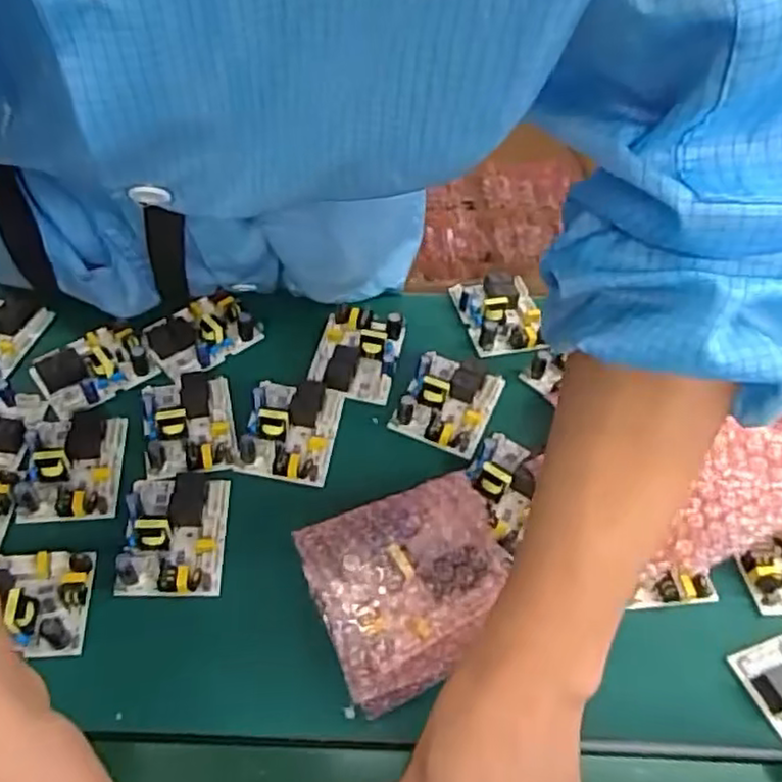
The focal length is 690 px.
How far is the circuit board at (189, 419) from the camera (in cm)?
48.1
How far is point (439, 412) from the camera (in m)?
0.48
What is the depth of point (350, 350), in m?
0.52
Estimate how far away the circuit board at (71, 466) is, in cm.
46.0
